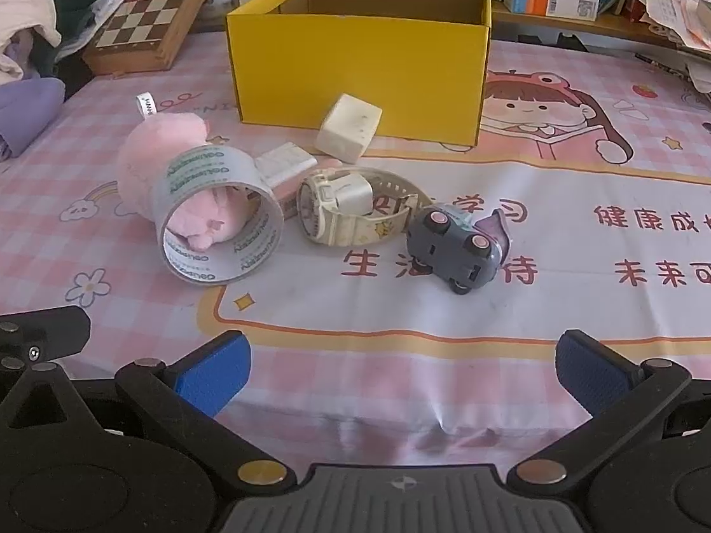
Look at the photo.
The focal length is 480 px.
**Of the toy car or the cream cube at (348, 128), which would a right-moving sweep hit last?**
the toy car

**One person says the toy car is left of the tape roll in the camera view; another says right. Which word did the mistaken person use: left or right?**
left

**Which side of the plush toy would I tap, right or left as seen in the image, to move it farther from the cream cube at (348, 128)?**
right

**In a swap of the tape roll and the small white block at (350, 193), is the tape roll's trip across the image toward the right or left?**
right

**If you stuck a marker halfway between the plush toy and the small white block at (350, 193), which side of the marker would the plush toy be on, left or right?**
left

